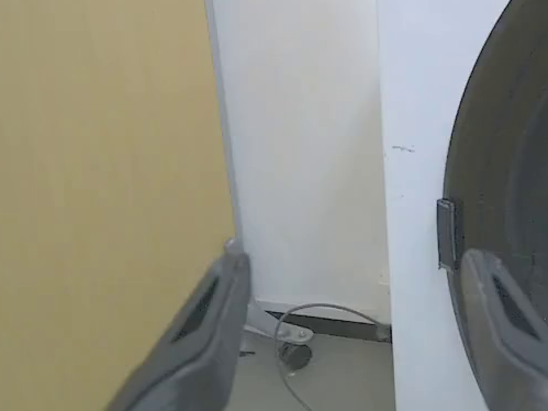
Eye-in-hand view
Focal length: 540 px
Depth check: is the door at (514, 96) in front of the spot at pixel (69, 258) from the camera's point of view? Yep.
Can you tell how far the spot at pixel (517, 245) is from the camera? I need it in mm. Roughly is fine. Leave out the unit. 419
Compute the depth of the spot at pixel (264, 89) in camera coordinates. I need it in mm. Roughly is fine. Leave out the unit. 1106
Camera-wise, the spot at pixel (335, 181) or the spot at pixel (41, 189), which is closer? spot at pixel (41, 189)
